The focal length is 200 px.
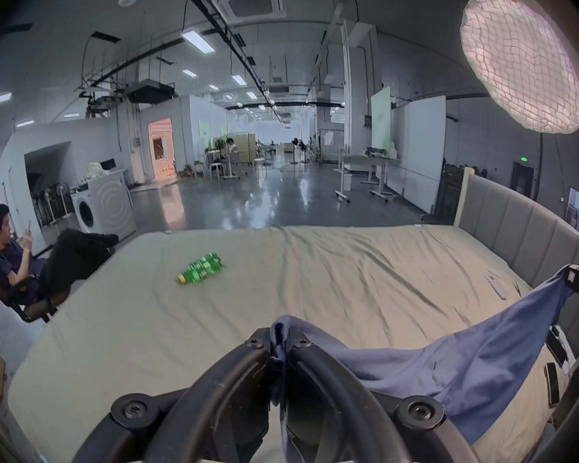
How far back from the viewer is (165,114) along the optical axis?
5217mm

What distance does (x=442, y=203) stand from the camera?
231.1 cm

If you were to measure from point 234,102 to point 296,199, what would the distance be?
5479 millimetres

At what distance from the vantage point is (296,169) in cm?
587.4

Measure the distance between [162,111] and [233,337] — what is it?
305.68 inches

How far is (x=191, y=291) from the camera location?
0.547 m

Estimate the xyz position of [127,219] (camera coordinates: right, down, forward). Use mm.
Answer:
(-2042, -194, 1954)

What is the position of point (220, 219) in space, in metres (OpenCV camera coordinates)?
(-0.908, -0.164, 2.518)

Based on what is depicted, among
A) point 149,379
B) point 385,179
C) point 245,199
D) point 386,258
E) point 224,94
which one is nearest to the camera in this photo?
point 149,379

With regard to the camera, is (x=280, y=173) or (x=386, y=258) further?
(x=280, y=173)

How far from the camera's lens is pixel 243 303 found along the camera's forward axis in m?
0.514

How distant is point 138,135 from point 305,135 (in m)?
6.030

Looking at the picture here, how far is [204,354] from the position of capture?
13.99 inches

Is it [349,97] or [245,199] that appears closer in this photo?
[245,199]

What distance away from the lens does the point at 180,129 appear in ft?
18.074

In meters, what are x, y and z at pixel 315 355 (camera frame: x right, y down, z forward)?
(0.012, 0.052, 0.072)

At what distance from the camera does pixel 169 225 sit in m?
2.384

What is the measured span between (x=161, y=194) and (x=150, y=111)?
3842mm

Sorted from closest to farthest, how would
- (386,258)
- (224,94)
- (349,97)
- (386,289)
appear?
1. (386,289)
2. (386,258)
3. (349,97)
4. (224,94)

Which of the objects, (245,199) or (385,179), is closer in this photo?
(245,199)

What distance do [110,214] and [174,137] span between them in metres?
5.310

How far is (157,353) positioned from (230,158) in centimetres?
592.3

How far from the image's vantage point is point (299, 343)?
81mm
